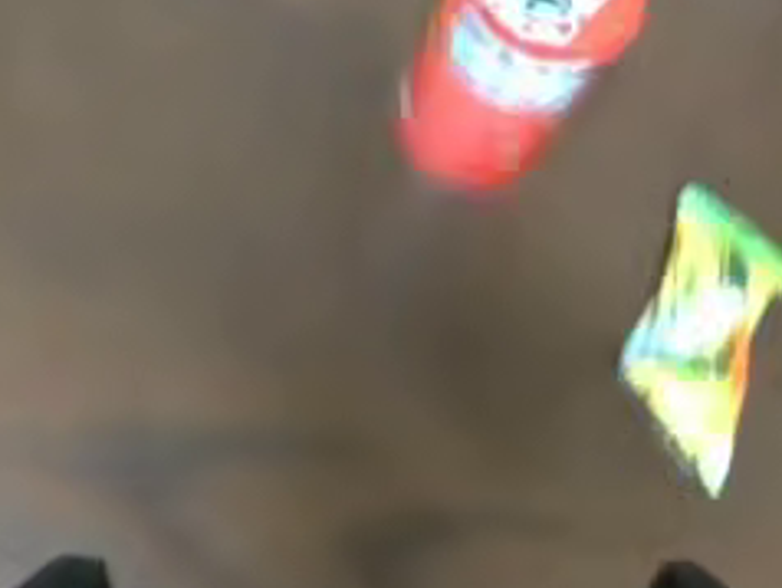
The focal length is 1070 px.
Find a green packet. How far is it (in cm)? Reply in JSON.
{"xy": [708, 333], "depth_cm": 40.7}
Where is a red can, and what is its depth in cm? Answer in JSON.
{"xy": [524, 34], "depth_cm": 36.5}
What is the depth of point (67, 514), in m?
0.361
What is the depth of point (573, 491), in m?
0.403
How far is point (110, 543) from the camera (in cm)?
36.0
